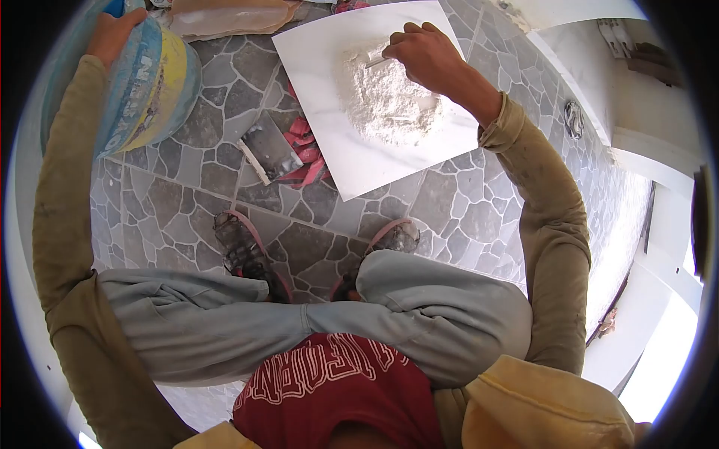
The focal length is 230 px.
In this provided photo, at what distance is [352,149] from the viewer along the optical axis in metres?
0.453

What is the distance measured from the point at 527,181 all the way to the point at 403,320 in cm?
23.9

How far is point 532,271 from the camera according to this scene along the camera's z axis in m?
0.220

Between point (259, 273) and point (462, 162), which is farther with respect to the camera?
point (462, 162)

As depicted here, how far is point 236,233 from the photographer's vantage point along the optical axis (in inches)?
18.00

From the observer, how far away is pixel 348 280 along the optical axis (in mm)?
501

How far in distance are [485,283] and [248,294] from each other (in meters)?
0.376

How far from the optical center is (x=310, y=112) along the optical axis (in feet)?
1.334

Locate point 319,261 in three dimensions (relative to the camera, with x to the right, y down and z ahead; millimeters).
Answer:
(-95, 90, 566)

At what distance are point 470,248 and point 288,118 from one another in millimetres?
598

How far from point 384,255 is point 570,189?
1.047 feet

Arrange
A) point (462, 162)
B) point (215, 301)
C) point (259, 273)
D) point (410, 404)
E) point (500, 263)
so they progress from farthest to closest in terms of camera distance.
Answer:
point (500, 263)
point (462, 162)
point (259, 273)
point (215, 301)
point (410, 404)

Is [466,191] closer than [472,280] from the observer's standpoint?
No

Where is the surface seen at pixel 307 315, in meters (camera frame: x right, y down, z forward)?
(-0.094, 0.170, 0.404)

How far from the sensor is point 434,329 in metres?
0.215

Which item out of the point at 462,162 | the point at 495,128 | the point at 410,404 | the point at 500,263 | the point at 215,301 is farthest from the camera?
the point at 500,263

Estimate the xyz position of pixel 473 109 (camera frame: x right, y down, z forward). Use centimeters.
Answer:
(14.5, -14.5, 23.7)

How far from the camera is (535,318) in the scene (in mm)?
174

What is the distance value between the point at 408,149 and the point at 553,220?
330mm

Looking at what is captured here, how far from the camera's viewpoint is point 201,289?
26.7cm

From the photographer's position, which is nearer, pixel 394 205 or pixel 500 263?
pixel 394 205

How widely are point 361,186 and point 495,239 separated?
47.1 centimetres

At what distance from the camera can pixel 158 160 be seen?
1.315 feet
